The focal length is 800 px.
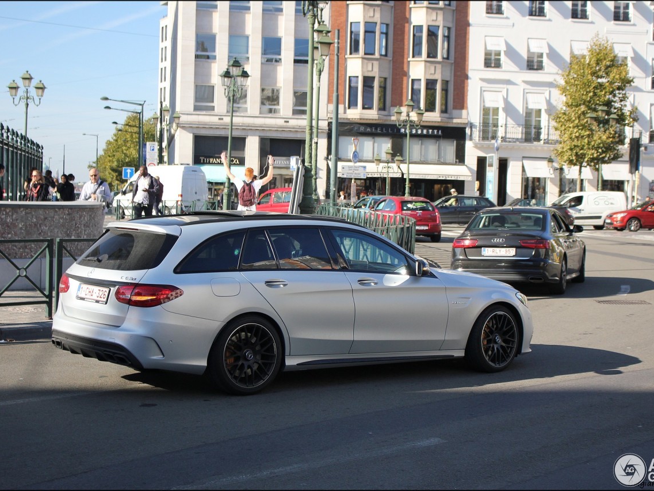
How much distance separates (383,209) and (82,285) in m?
21.6

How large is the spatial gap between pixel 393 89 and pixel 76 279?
166ft

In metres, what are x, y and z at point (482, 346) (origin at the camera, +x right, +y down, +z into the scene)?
(1.58, 1.02, 8.12)

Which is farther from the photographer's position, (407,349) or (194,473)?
(407,349)

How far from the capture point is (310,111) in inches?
760

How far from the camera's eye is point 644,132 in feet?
195

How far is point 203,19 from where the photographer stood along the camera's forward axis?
172 feet

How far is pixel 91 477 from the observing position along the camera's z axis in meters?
4.80

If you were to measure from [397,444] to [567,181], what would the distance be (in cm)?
5646

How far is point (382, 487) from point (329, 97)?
5187cm

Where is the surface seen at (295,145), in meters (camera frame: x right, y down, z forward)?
(-2.14, -6.74, 54.29)

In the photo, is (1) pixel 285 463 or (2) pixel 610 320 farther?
(2) pixel 610 320

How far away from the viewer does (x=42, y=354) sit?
343 inches

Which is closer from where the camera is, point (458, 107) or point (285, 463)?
point (285, 463)

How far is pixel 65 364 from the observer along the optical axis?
8206mm

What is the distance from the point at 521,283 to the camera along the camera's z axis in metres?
16.8

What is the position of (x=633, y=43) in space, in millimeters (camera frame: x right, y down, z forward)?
(21881, -14437, 57195)

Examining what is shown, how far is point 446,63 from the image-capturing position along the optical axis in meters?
57.0

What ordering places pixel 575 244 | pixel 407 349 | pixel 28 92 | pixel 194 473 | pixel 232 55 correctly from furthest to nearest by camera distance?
pixel 232 55 → pixel 28 92 → pixel 575 244 → pixel 407 349 → pixel 194 473

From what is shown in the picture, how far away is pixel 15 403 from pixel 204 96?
157ft

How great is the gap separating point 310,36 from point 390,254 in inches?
468

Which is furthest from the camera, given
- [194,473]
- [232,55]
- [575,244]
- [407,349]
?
[232,55]

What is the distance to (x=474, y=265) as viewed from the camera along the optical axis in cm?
1443
